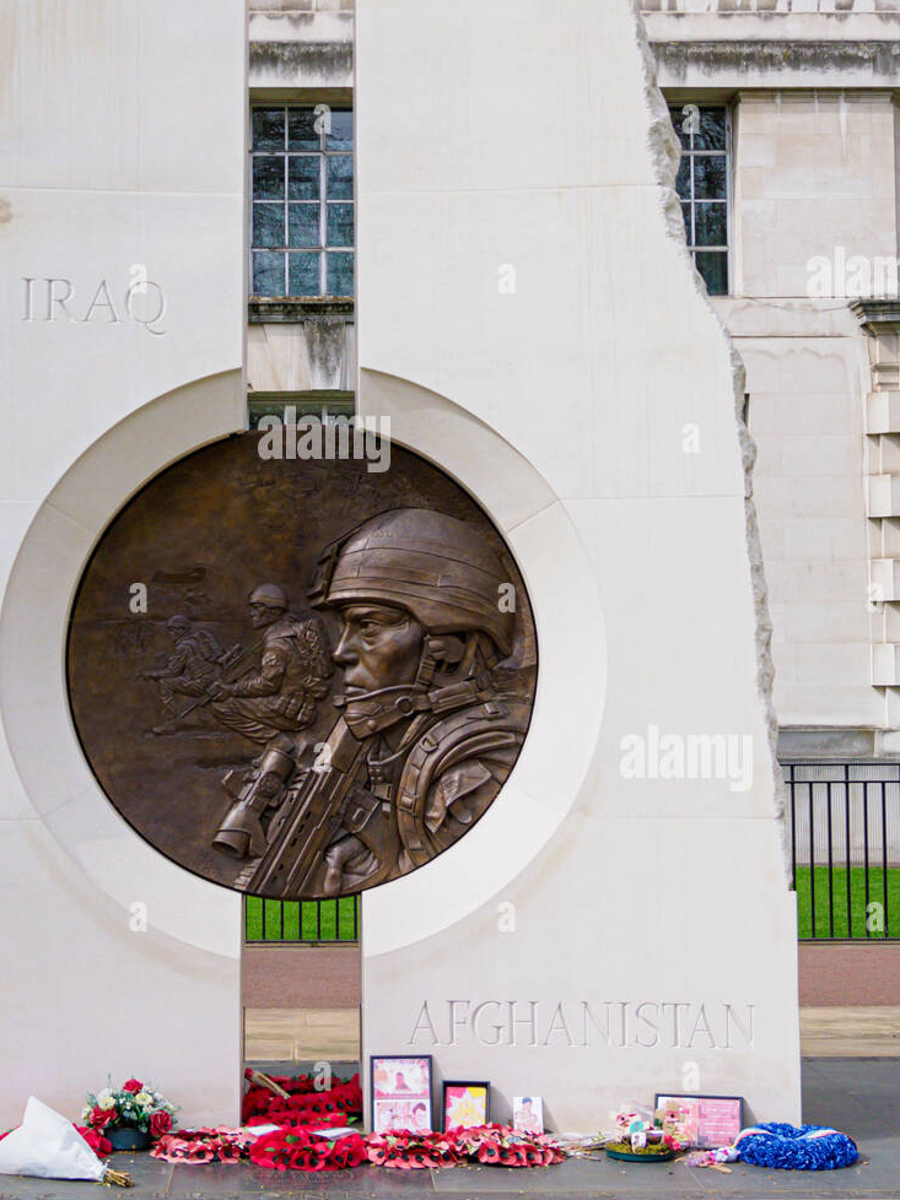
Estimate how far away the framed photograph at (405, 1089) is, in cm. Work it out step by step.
Endpoints: (400, 1055), (400, 1132)
True size: about 35.6 cm
Size in pixels = 1132 - 1055 = 77 px
Focal length: about 1800 px
Depth = focal length * true size / size in pixels = 1800 * 35.6 / 77 = 832.2 cm
